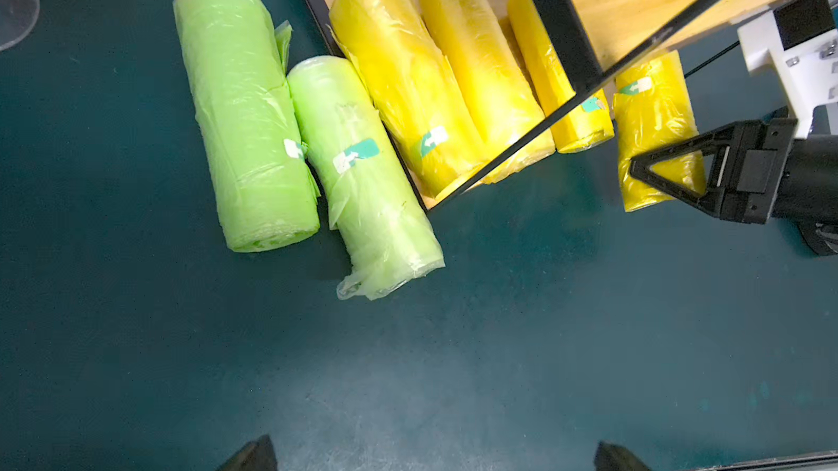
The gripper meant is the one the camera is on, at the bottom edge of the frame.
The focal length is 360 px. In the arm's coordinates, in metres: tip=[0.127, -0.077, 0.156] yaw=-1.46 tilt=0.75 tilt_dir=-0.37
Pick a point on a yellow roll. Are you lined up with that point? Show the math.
Yellow roll: pixel (653, 107)
Going straight down, the gripper lands at: (344, 387)
Gap right in the picture ≈ 0.231 m
Gap up in the picture ≈ 0.203 m
Picture right, in the arm's axes = (cos(yaw), sin(yaw)) = (cos(-1.46), sin(-1.46)) = (0.111, -0.994)
Picture up, in the arm's axes = (-sin(yaw), cos(yaw)) = (0.994, 0.111)
Move = gap right · picture right + gap up · picture up = 0.231 · (0.111, -0.994) + 0.203 · (0.994, 0.111) = (0.227, -0.207) m
New position = tip + move = (0.127, -0.077) + (0.227, -0.207) = (0.354, -0.284) m
Length of the move = √(0.227² + (-0.207)²) = 0.307 m
Lined up (within 0.02 m)? 0.307 ≥ 0.02, so no
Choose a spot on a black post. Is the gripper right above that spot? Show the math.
Black post: pixel (564, 39)
Going straight down, the gripper lands at: (344, 387)
Gap right in the picture ≈ 0.041 m
Gap up in the picture ≈ 0.122 m
Picture right, in the arm's axes = (cos(yaw), sin(yaw)) = (cos(-1.46), sin(-1.46)) = (0.111, -0.994)
Picture up, in the arm's axes = (-sin(yaw), cos(yaw)) = (0.994, 0.111)
Move = gap right · picture right + gap up · picture up = 0.041 · (0.111, -0.994) + 0.122 · (0.994, 0.111) = (0.126, -0.027) m
New position = tip + move = (0.127, -0.077) + (0.126, -0.027) = (0.253, -0.104) m
Length of the move = √(0.126² + (-0.027)²) = 0.129 m
Lined up (within 0.02 m)? 0.129 ≥ 0.02, so no
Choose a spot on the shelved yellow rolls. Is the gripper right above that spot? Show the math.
Shelved yellow rolls: pixel (411, 84)
Going straight down, the gripper lands at: (344, 387)
Gap right in the picture ≈ 0.025 m
Gap up in the picture ≈ 0.175 m
Picture right, in the arm's axes = (cos(yaw), sin(yaw)) = (cos(-1.46), sin(-1.46)) = (0.111, -0.994)
Picture up, in the arm's axes = (-sin(yaw), cos(yaw)) = (0.994, 0.111)
Move = gap right · picture right + gap up · picture up = 0.025 · (0.111, -0.994) + 0.175 · (0.994, 0.111) = (0.177, -0.005) m
New position = tip + move = (0.127, -0.077) + (0.177, -0.005) = (0.304, -0.082) m
Length of the move = √(0.177² + (-0.005)²) = 0.177 m
Lined up (within 0.02 m)? 0.177 ≥ 0.02, so no
